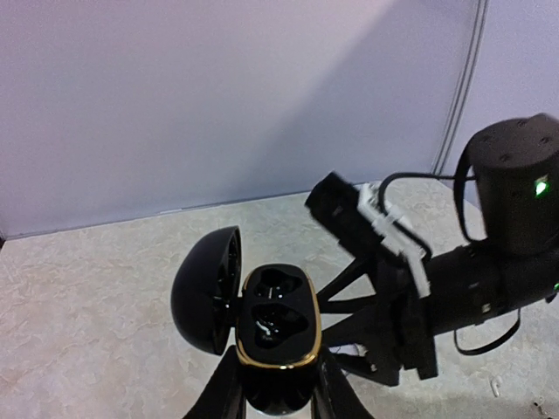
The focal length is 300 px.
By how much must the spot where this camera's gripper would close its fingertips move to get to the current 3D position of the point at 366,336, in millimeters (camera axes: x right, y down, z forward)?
(54, 27, 70)

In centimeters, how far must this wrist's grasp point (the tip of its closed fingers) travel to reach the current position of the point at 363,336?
9.2

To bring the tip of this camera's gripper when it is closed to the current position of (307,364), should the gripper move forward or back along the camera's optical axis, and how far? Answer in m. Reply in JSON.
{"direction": "back", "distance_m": 0.023}

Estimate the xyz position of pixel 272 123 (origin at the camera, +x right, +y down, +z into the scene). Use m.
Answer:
(-0.008, -0.157, 0.559)

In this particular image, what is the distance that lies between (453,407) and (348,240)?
307mm

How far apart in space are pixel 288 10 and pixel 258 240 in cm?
40.9

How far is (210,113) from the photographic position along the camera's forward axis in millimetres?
497

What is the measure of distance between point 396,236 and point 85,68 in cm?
47.7

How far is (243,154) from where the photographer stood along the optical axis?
570mm

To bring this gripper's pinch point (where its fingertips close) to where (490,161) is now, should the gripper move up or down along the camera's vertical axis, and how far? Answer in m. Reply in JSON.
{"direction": "up", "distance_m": 0.075}

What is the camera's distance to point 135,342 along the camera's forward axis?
1.025 ft

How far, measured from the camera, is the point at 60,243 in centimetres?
42.8

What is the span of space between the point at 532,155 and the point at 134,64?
494mm

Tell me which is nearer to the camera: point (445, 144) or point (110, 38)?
point (110, 38)

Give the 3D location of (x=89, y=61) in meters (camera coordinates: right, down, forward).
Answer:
(-0.289, -0.222, 0.360)

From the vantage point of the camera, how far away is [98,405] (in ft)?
0.764

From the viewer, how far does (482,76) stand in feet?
2.193

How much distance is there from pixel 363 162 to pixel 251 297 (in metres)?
0.686

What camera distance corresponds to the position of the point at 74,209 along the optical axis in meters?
0.471

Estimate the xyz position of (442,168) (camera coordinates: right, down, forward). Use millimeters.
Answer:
(544, -122, 871)

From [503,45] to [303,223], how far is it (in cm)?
75.1

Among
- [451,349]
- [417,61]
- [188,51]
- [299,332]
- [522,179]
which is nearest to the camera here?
[299,332]

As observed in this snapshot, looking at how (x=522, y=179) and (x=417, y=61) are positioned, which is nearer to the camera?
(x=522, y=179)

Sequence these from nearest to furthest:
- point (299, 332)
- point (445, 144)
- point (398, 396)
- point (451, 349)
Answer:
point (299, 332), point (398, 396), point (451, 349), point (445, 144)

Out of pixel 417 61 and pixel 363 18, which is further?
pixel 417 61

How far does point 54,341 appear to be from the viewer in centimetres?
28.0

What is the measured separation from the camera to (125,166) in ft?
1.570
